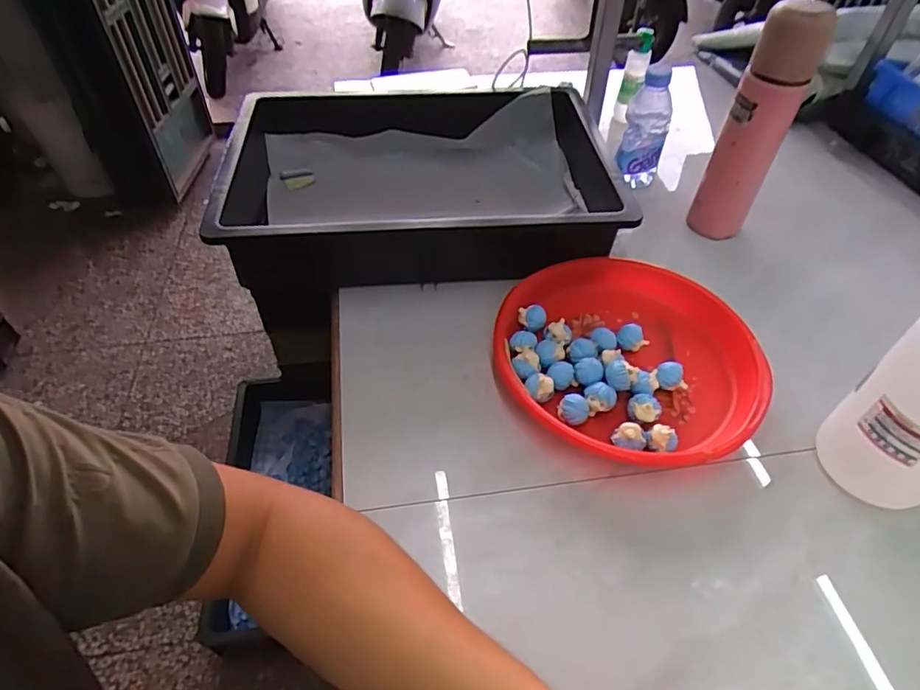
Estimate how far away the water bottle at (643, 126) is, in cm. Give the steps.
Endpoints: (662, 64), (631, 187)
Real size ≈ 16.5 cm
Size in the image = √((662 − 631)² + (187 − 64)²) = 127 px
Focal length ≈ 550 px
Distance = focal length × real size / size in the image = 550 × 16.5 / 127 = 71.5 cm
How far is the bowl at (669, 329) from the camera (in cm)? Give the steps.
Endpoints: (493, 368), (771, 368)
Real size ≈ 27.7 cm
Size in the image = 771 − 493 = 278 px
Distance = focal length × real size / size in the image = 550 × 27.7 / 278 = 54.8 cm
